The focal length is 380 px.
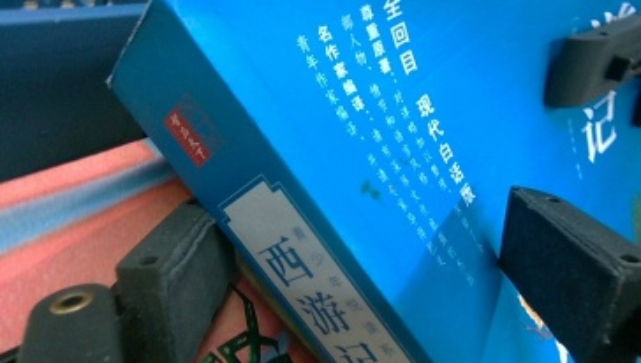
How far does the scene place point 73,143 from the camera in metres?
0.140

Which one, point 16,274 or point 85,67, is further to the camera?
point 85,67

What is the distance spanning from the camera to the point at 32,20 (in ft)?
0.304

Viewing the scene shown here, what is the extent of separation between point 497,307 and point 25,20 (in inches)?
5.44

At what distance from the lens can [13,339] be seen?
0.071 metres

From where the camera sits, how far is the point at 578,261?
0.064 metres

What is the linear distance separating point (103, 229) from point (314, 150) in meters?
0.056

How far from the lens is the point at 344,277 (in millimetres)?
77

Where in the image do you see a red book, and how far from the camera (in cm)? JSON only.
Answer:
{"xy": [55, 240], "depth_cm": 8.3}

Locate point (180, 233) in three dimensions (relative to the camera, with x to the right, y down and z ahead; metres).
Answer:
(-0.025, 0.010, 0.070)

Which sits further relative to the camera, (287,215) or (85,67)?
(85,67)

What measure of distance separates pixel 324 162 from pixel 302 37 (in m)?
0.025

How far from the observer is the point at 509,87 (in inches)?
4.41

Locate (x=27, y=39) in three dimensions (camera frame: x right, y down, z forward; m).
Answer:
(-0.072, -0.035, 0.096)

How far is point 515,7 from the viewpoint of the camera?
0.358 ft

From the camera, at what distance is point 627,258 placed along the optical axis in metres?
0.059
